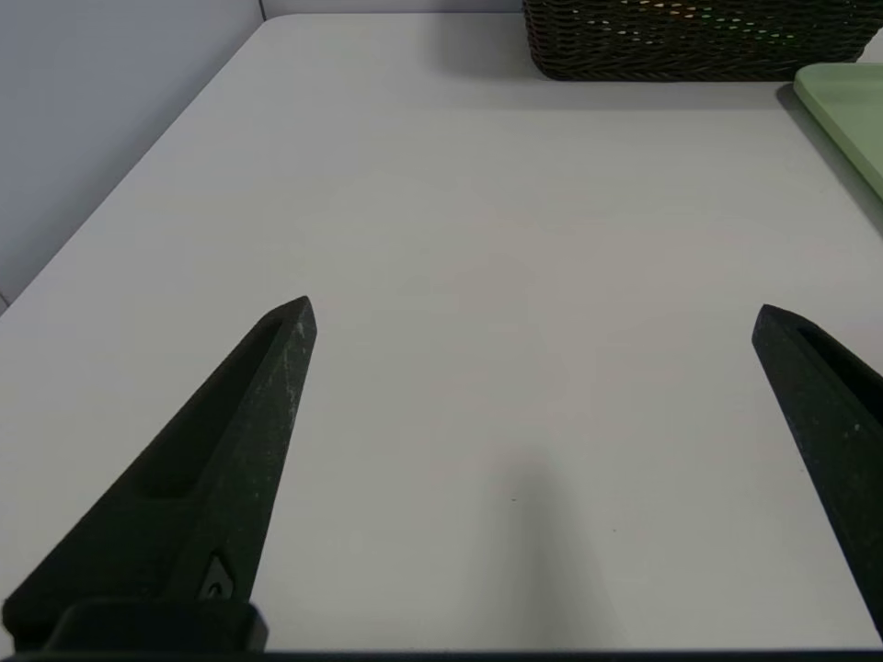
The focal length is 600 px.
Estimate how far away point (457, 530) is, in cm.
18.7
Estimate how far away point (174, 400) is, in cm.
22.7
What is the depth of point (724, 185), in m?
0.331
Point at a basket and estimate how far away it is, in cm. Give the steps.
Position in the image: (601, 39)
Endpoints: (529, 40), (868, 40)
Size in the image = 868 - 529 = 339 px
Physical size: about 23.7 cm
Distance from the camera = focal length * physical size / size in the image = 600 * 23.7 / 339 = 41.9 cm
